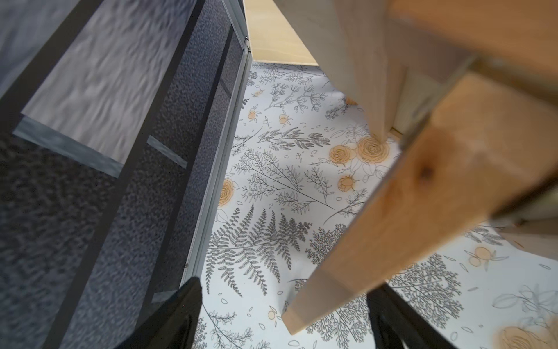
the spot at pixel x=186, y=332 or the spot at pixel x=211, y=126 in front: The spot at pixel x=186, y=332.
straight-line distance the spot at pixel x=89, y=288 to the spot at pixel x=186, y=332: 18.1 centimeters.
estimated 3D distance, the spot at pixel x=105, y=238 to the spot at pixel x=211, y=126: 22.4 centimeters.
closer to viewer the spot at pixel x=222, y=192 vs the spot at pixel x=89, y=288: The spot at pixel x=89, y=288.
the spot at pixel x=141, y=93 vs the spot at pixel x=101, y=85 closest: The spot at pixel x=101, y=85.
